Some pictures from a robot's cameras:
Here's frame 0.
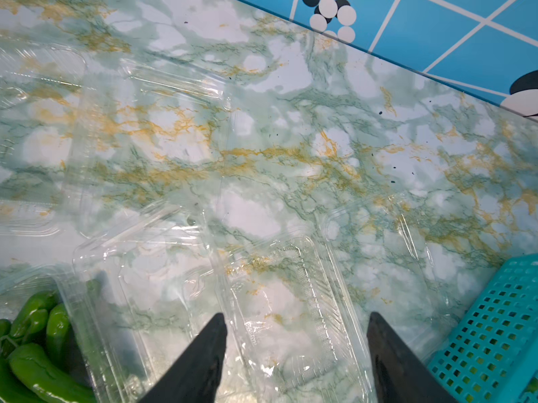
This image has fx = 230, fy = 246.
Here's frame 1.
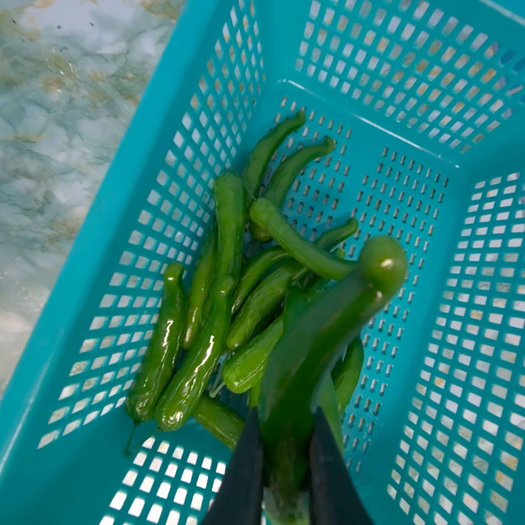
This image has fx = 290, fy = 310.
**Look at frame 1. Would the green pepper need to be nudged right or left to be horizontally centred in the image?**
right

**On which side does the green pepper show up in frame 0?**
left

